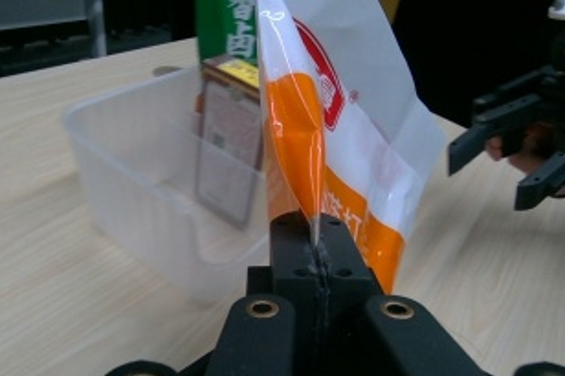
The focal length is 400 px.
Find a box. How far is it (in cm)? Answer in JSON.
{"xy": [132, 127], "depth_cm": 31.2}
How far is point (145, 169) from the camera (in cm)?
34.8
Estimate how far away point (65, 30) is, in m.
1.98
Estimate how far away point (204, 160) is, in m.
0.32
